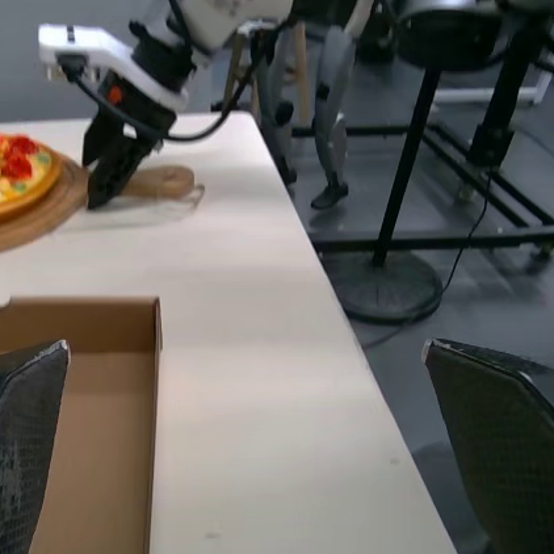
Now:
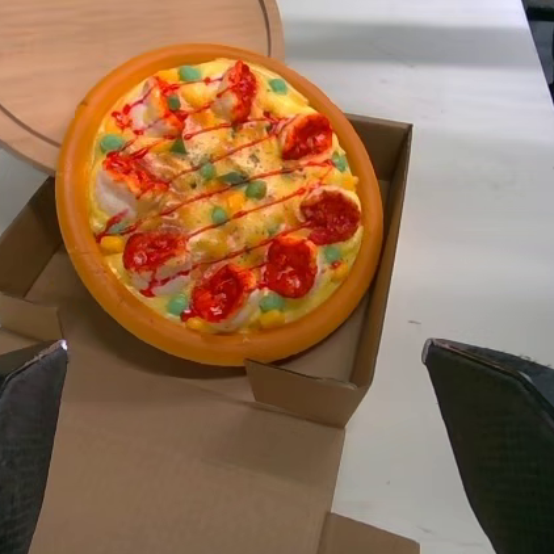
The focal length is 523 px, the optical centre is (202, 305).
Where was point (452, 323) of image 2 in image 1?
[243, 518]
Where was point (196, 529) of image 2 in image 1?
out of view
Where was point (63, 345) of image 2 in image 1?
on the gripper
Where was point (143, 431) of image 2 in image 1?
out of view
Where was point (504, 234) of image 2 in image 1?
[282, 388]
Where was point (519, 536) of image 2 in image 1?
on the gripper
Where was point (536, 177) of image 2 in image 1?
[302, 317]
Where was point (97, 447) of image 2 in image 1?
out of view
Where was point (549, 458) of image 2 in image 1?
on the gripper
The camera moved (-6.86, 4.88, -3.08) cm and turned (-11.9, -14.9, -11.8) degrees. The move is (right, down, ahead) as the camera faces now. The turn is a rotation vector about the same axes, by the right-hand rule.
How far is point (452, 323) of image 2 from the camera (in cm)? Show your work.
Match in image 1: (243, 518)
Lens distortion: small
Corrected for the turn = (243, 518) rotated by (11.9, 14.9, 11.8) degrees = (344, 424)
Parallax in x = 344 - 452 = -108 px
Pixels from centre = 344 - 202 = 142 px
Depth = (focal length * move right - pixels from centre * move ahead) / parallax = (523 * (-6.86) - 142 * (-3.08)) / (-108) = (-3587.78 - (-437.36)) / (-108) = -3150.42 / (-108) = 29.2 cm
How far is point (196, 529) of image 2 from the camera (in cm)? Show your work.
Match in image 1: out of view, so can't triangulate
Depth ≈ 21.3 cm
